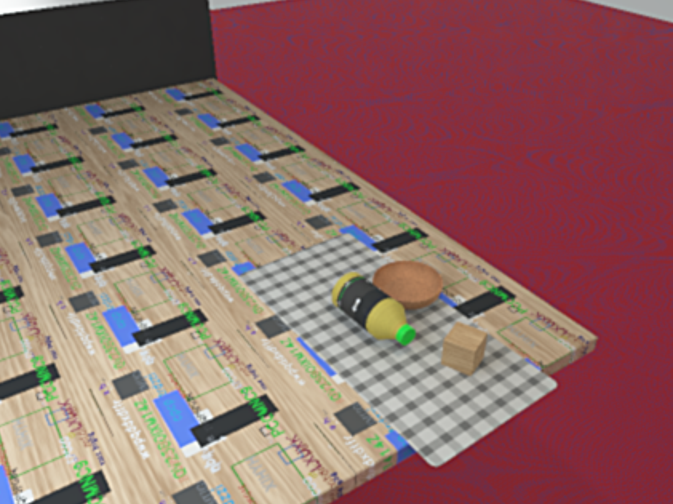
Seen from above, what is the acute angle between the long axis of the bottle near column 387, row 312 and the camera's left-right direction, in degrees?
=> 53
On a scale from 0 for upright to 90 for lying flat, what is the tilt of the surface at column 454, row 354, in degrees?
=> 1
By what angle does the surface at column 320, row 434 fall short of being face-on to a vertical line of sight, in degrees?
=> 0
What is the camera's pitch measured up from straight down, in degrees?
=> 56
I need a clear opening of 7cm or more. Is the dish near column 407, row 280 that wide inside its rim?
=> yes
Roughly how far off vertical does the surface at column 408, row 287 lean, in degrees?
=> 89
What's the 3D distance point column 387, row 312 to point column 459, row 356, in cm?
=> 13
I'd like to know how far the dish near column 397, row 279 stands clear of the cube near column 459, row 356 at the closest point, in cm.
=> 9
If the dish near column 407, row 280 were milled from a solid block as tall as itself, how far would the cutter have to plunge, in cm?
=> 3
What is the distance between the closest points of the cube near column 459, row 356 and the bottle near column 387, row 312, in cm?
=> 5
